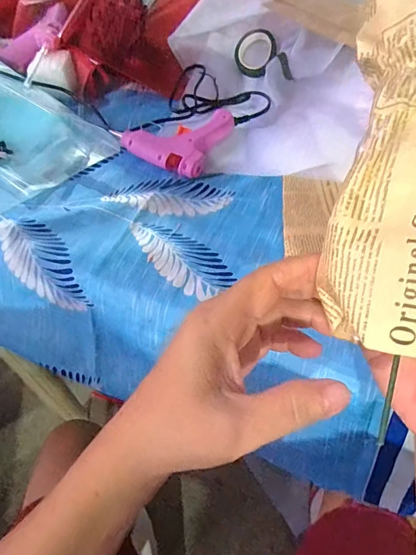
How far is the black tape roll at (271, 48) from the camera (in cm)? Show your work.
Edge pixels: (233, 55), (286, 55)
Real span: about 7.1 cm
Span in the image = 286 - 233 = 53 px
Focal length: about 410 px
Depth = focal length * real span / span in the image = 410 * 7.1 / 53 = 54.9 cm
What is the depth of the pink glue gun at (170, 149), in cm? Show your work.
Edge pixels: (120, 145), (233, 118)
Real span: about 13.4 cm
Span in the image = sqrt((233 - 120)^2 + (145 - 118)^2) = 116 px
Depth = focal length * real span / span in the image = 410 * 13.4 / 116 = 47.4 cm
